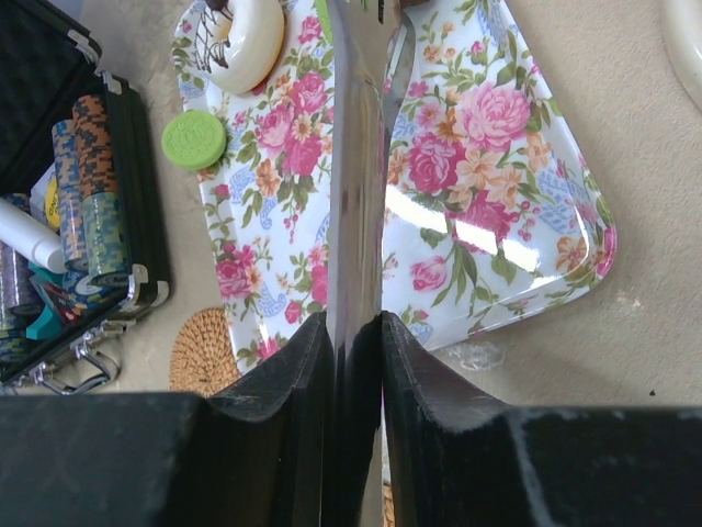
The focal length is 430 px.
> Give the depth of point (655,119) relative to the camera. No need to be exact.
The distance from the camera to point (655,119) comes out to 16cm.
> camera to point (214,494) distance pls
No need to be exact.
The range from the camera to point (214,494) is 4cm.
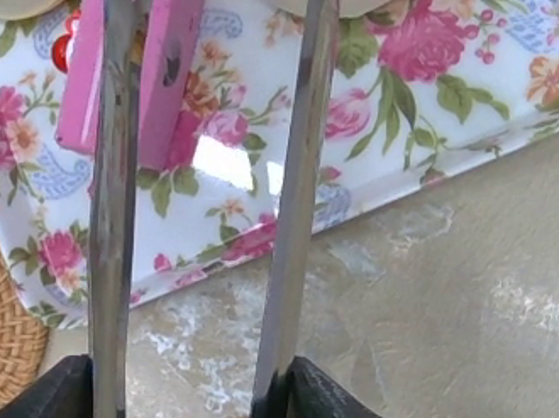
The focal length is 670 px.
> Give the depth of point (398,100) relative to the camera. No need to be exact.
The distance from the camera to point (398,100) comes out to 23cm.
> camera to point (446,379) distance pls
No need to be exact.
The range from the camera to point (446,379) is 22cm.
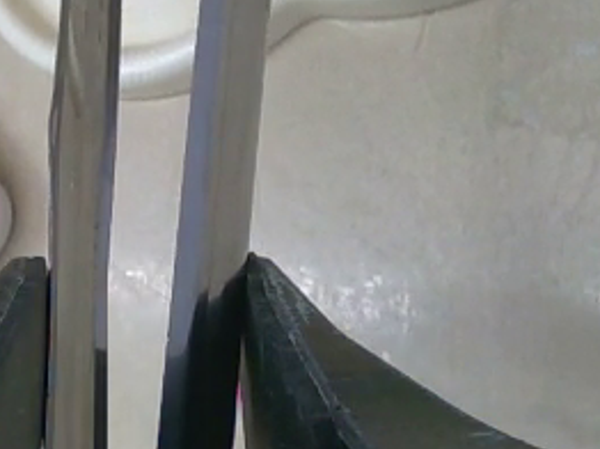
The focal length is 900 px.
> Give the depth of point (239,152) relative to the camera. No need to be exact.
The distance from the camera to point (239,152) comes out to 14cm.
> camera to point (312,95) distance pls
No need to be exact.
The range from the camera to point (312,95) is 27cm.
